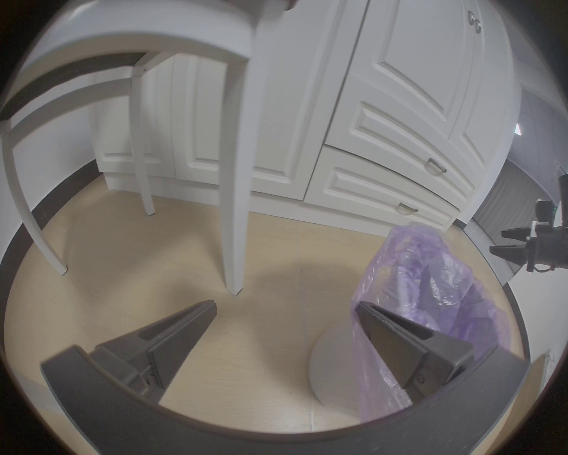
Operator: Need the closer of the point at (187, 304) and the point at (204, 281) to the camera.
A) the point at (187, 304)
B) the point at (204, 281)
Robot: A
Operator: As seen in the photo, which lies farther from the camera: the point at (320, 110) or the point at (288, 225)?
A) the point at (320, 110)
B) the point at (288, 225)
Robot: B
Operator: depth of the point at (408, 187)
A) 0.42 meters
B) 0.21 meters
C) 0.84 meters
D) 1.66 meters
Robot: A
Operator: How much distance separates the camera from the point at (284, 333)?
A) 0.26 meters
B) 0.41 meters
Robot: A
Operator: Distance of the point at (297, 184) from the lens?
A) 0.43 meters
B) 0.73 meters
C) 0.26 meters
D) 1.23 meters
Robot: A
